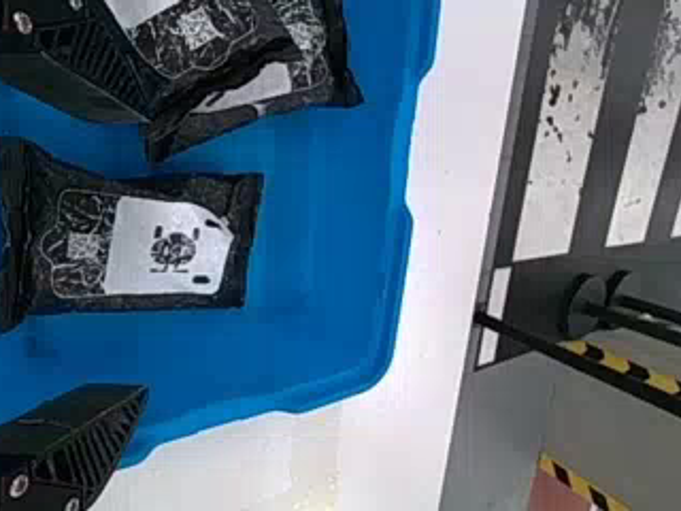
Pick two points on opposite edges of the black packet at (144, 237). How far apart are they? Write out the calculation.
Physical size: about 12.4 cm
Opposite edges: (5, 235), (252, 239)
Size in pixels = sqrt((252 - 5)^2 + (239 - 235)^2) = 247 px
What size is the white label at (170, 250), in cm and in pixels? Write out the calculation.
Physical size: about 6.2 cm
Opposite edges: (111, 245), (225, 256)
Size in pixels = sqrt((225 - 111)^2 + (256 - 245)^2) = 115 px
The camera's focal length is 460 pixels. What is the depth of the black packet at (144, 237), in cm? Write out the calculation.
Depth = focal length * physical size / size in pixels = 460 * 12.4 / 247 = 23.1 cm
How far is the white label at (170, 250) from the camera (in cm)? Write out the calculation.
Depth = focal length * physical size / size in pixels = 460 * 6.2 / 115 = 24.8 cm
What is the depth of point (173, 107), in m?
0.219
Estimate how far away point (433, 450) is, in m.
0.499
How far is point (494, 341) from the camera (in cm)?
190.2
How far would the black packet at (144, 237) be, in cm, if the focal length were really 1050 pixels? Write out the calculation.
Depth = focal length * physical size / size in pixels = 1050 * 12.4 / 247 = 52.7 cm
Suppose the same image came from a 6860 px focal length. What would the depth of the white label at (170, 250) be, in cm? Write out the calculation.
Depth = focal length * physical size / size in pixels = 6860 * 6.2 / 115 = 369.8 cm
